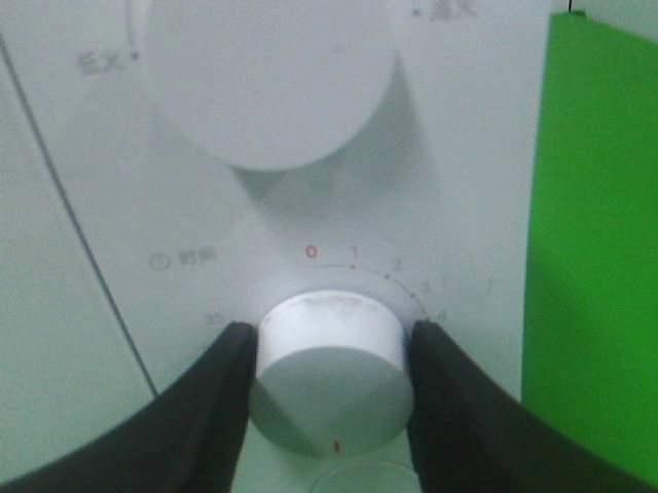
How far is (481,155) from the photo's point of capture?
10.0 cm

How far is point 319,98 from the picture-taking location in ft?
0.260

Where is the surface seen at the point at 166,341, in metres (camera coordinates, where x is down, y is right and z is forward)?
(0.026, -0.037, 0.116)

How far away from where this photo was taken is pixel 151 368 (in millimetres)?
121

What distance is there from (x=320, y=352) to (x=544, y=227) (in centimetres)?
24.9

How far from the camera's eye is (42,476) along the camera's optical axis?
6.0 cm

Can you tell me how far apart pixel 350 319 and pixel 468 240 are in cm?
3.0

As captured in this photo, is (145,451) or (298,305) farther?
(298,305)

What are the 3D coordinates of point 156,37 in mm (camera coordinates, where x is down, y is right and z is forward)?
(-28, -25, 75)

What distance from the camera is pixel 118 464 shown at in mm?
64

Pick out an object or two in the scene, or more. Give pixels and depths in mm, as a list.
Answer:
- control panel [463,154]: 100 mm

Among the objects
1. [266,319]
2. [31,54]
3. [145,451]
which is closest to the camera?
[145,451]

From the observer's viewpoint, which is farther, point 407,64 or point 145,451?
point 407,64

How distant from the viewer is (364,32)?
7.5 cm

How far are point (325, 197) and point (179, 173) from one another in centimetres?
2.8

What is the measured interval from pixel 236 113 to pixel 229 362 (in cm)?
4.6

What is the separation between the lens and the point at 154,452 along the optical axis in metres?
0.067

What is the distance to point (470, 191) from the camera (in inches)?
4.06
